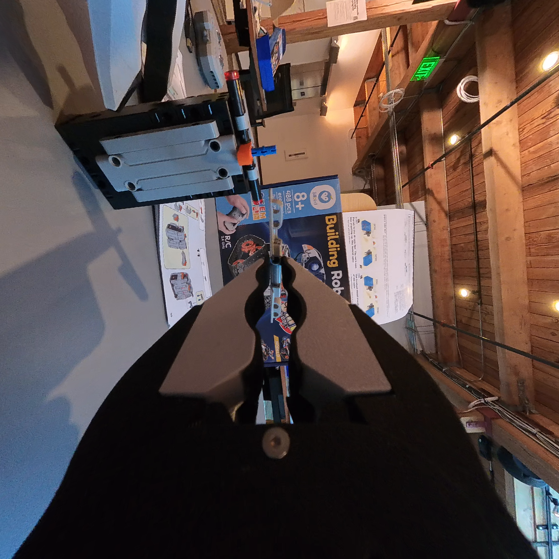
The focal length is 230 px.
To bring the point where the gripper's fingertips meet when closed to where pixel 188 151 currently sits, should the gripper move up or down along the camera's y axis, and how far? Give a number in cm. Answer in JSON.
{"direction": "up", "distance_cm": 6.5}

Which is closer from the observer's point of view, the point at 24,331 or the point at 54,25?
the point at 24,331

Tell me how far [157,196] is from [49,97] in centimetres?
7.5

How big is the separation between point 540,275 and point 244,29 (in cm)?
367.6

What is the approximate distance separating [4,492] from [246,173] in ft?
0.662

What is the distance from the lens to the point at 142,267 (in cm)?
20.6

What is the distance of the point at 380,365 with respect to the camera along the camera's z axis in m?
0.071

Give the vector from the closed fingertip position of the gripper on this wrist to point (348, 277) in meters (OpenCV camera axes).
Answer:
(0.120, 0.009, 0.251)

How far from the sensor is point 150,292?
8.46 inches

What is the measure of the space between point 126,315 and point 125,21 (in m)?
0.171

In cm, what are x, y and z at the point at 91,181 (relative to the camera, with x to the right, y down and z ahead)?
(-12.9, -6.7, 16.1)

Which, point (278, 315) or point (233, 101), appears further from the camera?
point (278, 315)

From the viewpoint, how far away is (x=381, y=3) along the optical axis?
2.612 meters

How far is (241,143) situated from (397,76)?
6.250m

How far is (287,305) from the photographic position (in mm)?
112

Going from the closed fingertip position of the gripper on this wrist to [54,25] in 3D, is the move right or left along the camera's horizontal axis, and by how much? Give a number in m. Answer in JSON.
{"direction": "left", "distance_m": 0.138}

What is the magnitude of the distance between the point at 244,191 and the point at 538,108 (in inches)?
152.30

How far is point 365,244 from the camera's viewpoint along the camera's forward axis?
556 mm

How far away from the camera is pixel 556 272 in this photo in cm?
237.8

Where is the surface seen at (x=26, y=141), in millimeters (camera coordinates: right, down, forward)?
(-133, -73, 123)

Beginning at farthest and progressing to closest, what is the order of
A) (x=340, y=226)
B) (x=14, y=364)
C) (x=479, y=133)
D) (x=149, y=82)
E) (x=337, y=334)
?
(x=479, y=133)
(x=340, y=226)
(x=149, y=82)
(x=14, y=364)
(x=337, y=334)

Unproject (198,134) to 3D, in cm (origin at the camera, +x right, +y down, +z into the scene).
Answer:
(-4.7, -8.5, 13.7)

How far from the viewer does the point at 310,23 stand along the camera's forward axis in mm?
2673

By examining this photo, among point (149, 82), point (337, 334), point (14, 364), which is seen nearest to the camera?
point (337, 334)

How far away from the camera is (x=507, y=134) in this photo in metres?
2.629

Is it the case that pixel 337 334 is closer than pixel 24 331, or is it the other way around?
pixel 337 334

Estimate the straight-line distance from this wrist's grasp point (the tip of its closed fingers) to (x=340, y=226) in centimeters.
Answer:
28.4
